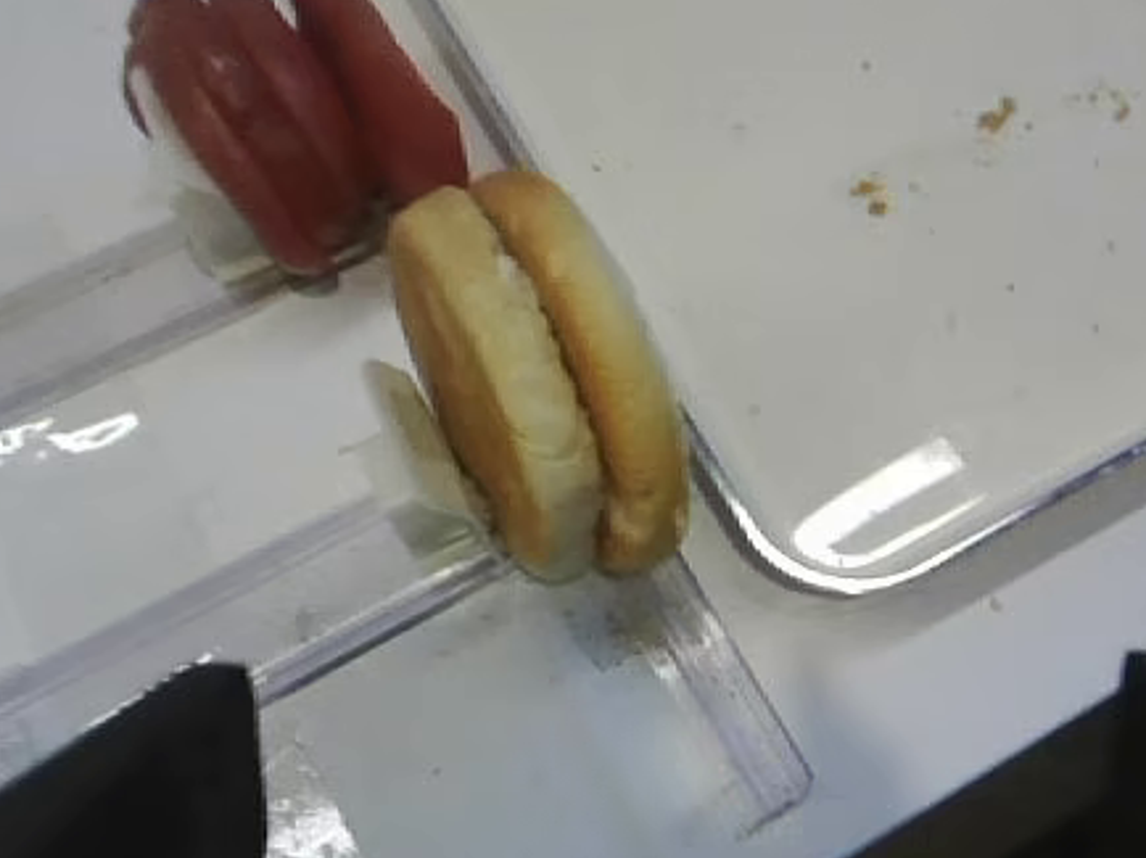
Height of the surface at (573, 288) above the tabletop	0.092 m
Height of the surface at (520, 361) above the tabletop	0.085 m
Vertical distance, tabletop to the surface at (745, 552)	0.000 m
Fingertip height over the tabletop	0.182 m
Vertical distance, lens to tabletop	0.305 m
